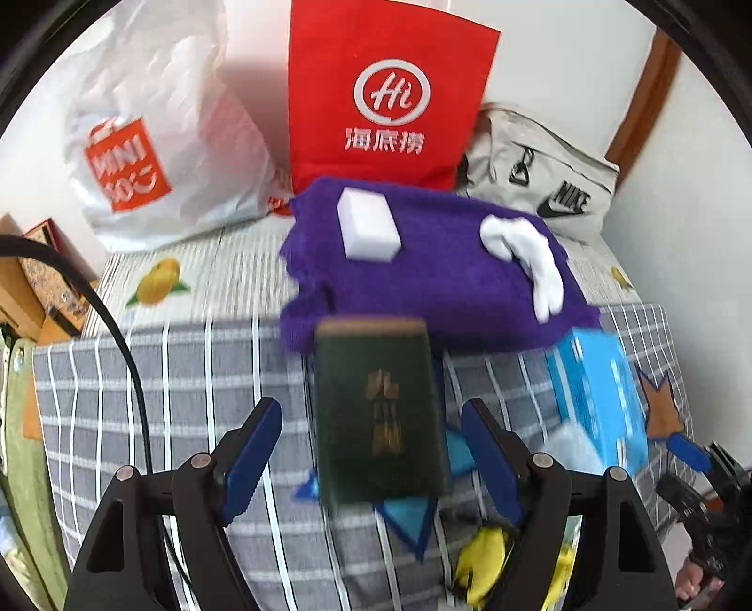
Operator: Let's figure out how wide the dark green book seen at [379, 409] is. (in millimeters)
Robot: ~78 mm.
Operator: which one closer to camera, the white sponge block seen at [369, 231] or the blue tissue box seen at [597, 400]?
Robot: The blue tissue box.
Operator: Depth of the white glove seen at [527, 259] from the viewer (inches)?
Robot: ~11.5 in.
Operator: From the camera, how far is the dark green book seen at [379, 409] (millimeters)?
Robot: ~165 mm.
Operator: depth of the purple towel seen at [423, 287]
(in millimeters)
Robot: ~291 mm.
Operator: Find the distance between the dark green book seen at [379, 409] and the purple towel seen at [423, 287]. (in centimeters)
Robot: ~16.2 cm.
